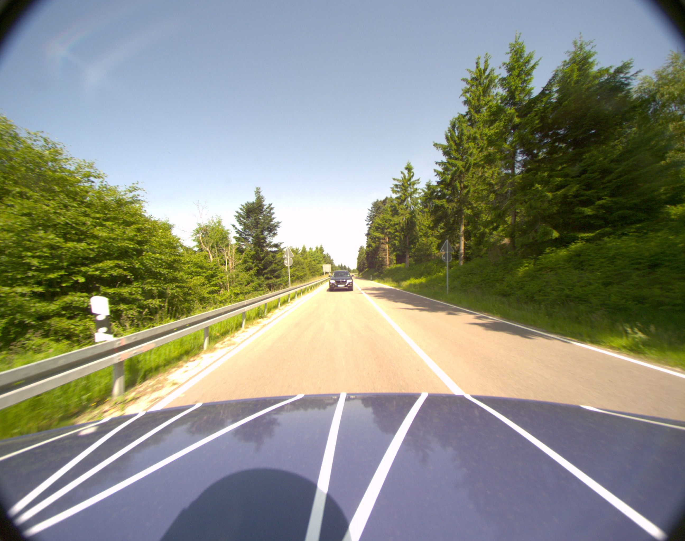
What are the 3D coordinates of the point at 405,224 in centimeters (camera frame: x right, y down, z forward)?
(984, -781, 3835)

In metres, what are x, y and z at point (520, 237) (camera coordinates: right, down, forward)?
(10.53, -2.10, 14.33)

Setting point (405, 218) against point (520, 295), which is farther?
point (405, 218)

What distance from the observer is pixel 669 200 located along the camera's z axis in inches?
423

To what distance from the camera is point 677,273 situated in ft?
22.5

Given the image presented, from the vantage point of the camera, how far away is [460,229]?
26.3 meters

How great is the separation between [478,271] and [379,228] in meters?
37.4

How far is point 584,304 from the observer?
26.7ft

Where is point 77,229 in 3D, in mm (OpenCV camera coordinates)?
(-7072, -1161, 6397)

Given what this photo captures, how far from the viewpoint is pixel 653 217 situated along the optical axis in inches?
419

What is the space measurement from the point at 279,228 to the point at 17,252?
2654 centimetres

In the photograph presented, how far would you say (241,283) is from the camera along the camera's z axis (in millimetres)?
20151

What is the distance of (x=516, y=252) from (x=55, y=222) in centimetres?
1887

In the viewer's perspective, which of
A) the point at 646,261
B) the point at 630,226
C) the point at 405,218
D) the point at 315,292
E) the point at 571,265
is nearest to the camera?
the point at 646,261

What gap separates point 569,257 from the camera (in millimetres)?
10529

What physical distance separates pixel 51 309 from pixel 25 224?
6.73ft

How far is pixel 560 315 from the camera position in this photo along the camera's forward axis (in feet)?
27.9

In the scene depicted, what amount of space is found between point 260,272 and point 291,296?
17639mm

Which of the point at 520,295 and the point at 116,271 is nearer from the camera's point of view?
the point at 116,271

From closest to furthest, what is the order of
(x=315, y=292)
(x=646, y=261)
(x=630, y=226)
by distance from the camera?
(x=646, y=261) < (x=630, y=226) < (x=315, y=292)

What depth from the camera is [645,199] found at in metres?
10.4

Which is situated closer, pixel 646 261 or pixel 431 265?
pixel 646 261

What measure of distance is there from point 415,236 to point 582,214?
27467 millimetres
